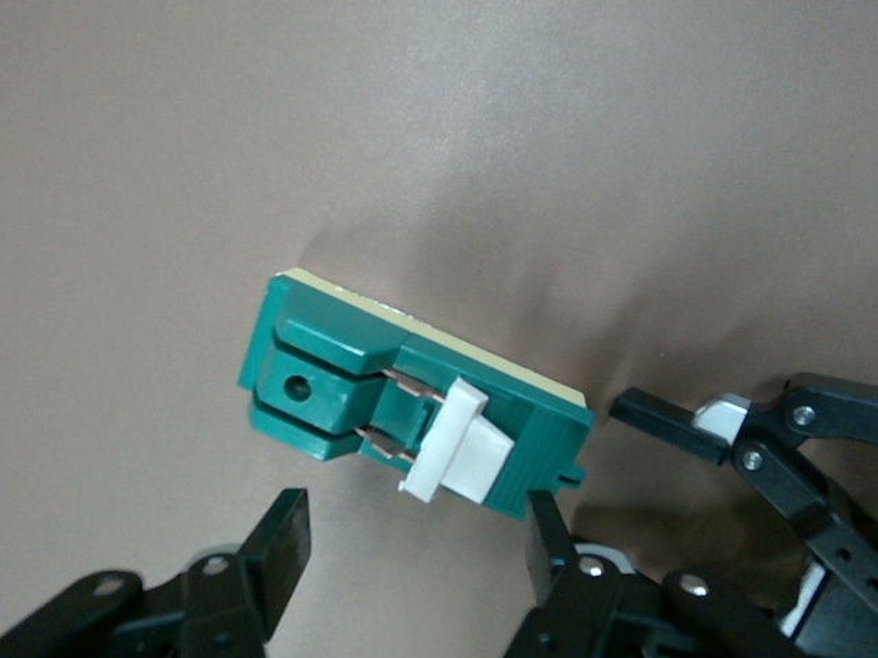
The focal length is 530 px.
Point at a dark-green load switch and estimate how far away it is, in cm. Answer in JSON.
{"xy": [346, 376], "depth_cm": 16.0}
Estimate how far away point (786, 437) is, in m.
0.149
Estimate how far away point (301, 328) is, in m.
0.157
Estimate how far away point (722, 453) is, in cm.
15.7
